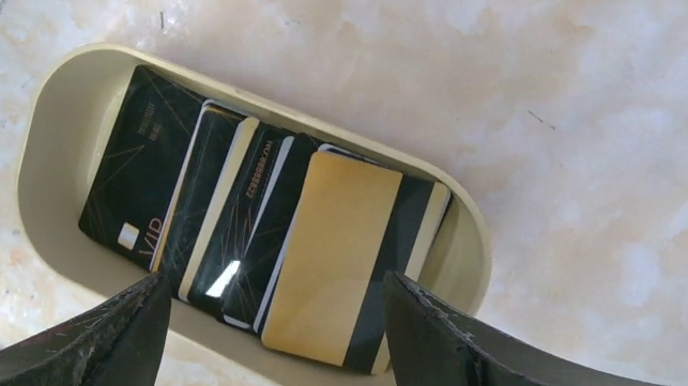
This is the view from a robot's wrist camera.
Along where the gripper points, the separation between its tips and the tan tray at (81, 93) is 93 mm.
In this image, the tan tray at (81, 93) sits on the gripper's left.
